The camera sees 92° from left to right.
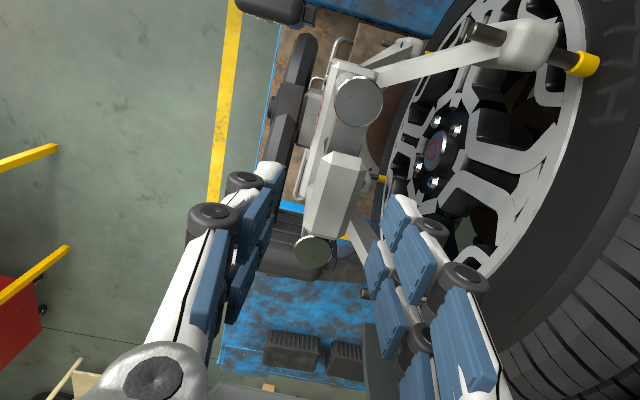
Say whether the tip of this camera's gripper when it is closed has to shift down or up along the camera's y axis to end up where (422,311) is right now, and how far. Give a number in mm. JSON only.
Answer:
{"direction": "down", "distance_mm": 21}

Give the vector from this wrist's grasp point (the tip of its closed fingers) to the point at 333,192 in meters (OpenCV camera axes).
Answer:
(0.005, -0.023, 0.047)

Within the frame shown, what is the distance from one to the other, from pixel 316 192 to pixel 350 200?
22 mm

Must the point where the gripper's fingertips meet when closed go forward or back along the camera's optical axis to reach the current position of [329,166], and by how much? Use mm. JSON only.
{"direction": "forward", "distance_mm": 39}

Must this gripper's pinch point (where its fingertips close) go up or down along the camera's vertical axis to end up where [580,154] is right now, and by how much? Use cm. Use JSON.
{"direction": "up", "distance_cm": 4.9}

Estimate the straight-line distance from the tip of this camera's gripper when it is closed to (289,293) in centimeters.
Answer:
84.9

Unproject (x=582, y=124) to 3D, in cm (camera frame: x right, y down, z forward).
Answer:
(18.2, -5.2, 21.4)

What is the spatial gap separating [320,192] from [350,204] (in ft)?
0.070

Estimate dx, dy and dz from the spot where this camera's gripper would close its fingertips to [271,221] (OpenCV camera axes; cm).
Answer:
(-2.8, -0.7, 1.0)

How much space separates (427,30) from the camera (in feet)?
2.078

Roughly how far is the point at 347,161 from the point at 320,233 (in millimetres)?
53

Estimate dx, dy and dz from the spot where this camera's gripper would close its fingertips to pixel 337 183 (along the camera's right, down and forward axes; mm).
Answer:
(8, -28, 44)

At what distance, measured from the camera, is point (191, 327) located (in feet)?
0.199

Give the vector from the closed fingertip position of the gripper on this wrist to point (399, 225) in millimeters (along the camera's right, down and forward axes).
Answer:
(32, -7, -12)

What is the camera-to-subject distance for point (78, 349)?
244.7 cm

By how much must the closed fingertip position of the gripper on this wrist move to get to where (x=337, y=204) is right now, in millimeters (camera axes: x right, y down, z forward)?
(8, -15, 50)

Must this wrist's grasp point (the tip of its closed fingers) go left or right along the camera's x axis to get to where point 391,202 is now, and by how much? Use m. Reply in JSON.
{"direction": "right", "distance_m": 0.032}

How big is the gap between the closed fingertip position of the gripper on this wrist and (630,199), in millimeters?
174

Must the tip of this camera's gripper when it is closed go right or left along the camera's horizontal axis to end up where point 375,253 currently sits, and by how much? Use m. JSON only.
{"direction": "right", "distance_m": 0.025}

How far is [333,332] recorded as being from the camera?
101.8cm
